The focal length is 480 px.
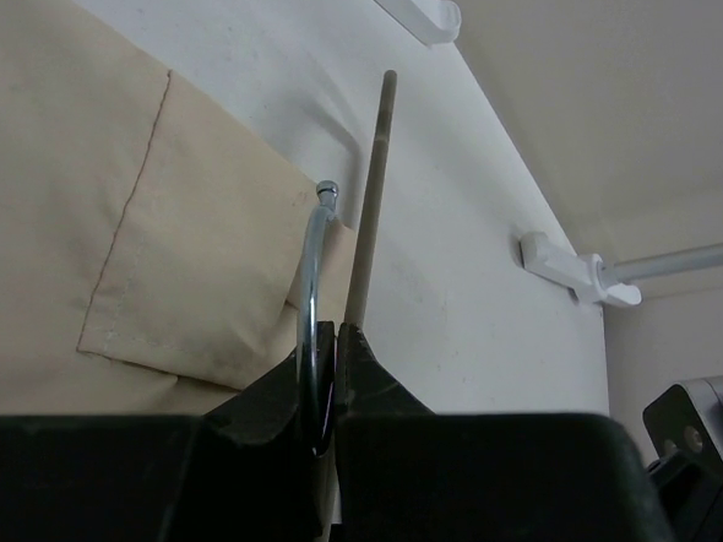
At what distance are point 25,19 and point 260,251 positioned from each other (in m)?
0.088

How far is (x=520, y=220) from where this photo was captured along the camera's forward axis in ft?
1.588

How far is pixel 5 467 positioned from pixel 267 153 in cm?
15.6

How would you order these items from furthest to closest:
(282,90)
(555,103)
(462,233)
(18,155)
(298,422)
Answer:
(555,103) > (462,233) > (282,90) > (18,155) > (298,422)

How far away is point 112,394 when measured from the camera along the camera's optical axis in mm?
121

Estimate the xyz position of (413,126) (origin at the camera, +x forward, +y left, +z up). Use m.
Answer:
(0.348, -0.038, 0.104)

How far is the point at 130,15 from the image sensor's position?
0.185 m

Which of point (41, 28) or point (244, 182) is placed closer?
point (41, 28)

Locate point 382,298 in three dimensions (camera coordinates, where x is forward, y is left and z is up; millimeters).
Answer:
(274, -12, -16)

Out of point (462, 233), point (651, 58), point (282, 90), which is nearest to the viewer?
point (282, 90)

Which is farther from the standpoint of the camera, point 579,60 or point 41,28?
point 579,60

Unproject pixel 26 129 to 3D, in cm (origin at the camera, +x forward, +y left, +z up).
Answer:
(11.6, 8.1, 3.4)

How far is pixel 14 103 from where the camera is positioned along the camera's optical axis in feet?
0.376

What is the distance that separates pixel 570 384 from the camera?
503 millimetres

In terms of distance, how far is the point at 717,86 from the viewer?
45.2cm

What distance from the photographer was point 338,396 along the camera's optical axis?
0.086 meters

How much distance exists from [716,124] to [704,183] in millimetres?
82

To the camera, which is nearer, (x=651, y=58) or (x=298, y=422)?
(x=298, y=422)

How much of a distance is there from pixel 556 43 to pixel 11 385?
0.500 m

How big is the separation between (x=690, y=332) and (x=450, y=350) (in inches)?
20.17

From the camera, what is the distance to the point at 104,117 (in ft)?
0.428

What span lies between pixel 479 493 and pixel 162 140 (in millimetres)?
141

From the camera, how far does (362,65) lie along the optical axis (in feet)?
1.017
